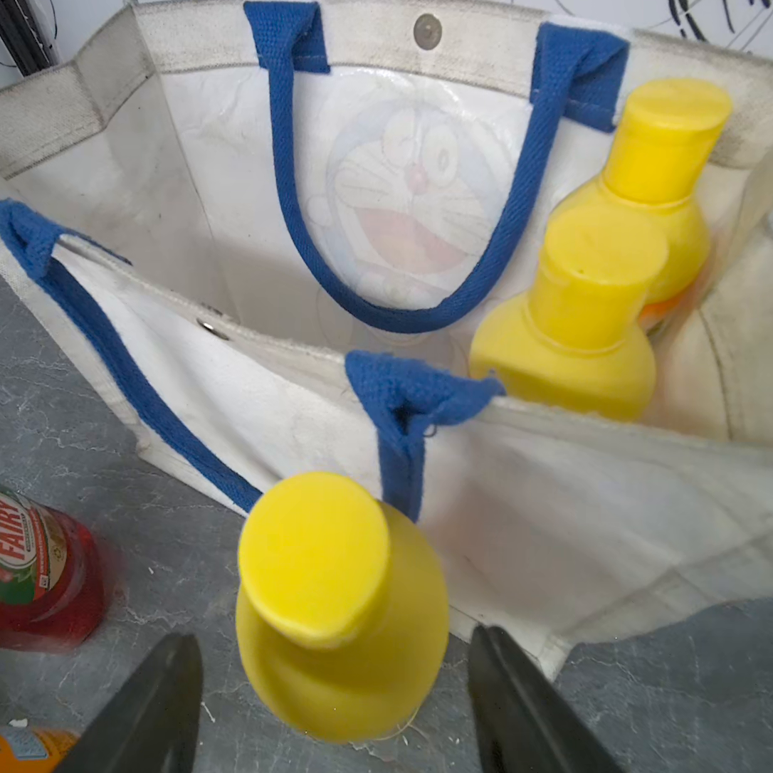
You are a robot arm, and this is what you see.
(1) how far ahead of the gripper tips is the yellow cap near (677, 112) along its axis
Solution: 9.4 centimetres
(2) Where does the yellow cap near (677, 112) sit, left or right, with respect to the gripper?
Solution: right
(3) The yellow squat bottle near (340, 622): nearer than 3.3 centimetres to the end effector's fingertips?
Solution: yes
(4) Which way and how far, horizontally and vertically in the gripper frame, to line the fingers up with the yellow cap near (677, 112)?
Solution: right 9.8 centimetres, up 9.1 centimetres
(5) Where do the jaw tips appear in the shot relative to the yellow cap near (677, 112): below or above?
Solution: below
